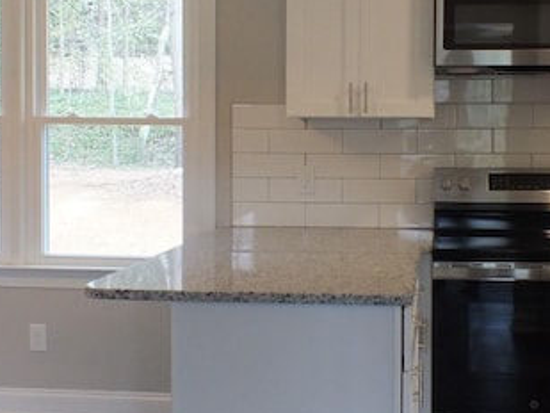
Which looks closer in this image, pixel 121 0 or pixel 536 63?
pixel 536 63

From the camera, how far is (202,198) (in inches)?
124

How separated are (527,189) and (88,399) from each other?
209 centimetres

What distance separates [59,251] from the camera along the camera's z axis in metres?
3.33

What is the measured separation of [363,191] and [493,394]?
96 cm

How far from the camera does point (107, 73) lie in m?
3.20

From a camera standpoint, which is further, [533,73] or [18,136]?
[18,136]

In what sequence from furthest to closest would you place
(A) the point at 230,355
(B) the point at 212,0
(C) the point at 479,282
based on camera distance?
(B) the point at 212,0 → (C) the point at 479,282 → (A) the point at 230,355

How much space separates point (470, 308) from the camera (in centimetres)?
248

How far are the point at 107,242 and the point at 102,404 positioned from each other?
70 cm

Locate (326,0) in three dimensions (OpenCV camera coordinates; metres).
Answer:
(0.20, -0.79, 2.69)

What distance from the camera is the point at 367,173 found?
3007 millimetres

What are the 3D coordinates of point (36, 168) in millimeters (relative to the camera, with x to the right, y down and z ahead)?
(-1033, -177, 3275)

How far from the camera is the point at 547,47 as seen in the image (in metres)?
2.50

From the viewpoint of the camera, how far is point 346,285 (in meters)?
1.83

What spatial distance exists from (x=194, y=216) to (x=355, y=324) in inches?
58.4

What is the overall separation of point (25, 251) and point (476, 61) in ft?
6.93

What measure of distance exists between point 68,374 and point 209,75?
1446 millimetres

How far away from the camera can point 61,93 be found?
3.23 metres

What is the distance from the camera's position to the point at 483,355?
2492mm

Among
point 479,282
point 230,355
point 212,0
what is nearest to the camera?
point 230,355

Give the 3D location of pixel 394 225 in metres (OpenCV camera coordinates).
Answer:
(0.51, 0.08, 3.00)

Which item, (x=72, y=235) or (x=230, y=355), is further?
(x=72, y=235)
